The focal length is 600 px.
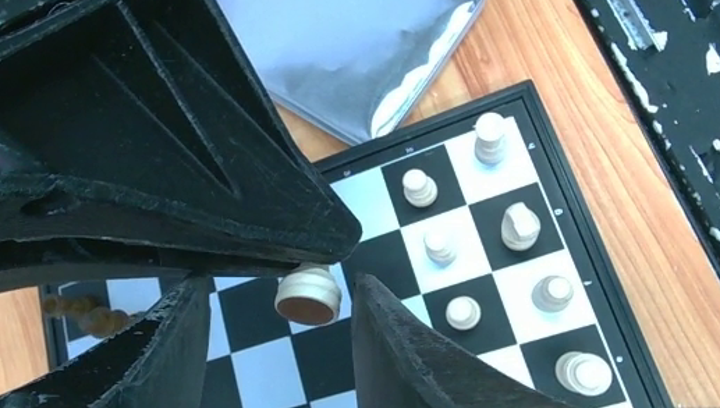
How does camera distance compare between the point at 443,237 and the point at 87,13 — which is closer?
the point at 87,13

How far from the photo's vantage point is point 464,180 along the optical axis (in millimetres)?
314

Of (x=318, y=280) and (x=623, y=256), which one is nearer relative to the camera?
(x=318, y=280)

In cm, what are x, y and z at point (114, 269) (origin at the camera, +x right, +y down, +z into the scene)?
(-5.5, 1.5, 12.9)

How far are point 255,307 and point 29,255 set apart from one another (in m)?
0.214

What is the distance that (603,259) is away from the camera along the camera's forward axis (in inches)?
11.38

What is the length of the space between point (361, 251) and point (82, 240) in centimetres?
20.5

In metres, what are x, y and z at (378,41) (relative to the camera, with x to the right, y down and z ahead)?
(0.010, -0.097, 0.364)

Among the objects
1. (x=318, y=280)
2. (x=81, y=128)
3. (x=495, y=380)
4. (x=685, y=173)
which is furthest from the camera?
(x=685, y=173)

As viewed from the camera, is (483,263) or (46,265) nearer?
(46,265)

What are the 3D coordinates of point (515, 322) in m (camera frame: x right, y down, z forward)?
(0.072, 0.056, 0.292)

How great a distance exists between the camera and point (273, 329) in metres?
0.319

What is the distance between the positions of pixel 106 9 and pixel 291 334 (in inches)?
9.09

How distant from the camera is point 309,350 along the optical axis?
31.2 cm

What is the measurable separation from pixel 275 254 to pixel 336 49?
25.4 cm

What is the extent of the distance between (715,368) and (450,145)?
157 mm

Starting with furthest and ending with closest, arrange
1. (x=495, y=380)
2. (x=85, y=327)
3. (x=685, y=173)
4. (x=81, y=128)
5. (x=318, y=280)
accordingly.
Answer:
1. (x=685, y=173)
2. (x=85, y=327)
3. (x=318, y=280)
4. (x=81, y=128)
5. (x=495, y=380)

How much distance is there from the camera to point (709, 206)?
1.003ft

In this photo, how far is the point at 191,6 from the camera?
13.2 cm

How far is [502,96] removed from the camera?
0.318 metres

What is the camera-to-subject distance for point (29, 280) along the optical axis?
4.75 inches

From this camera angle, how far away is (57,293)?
0.357 m

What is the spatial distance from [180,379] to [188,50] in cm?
7.7
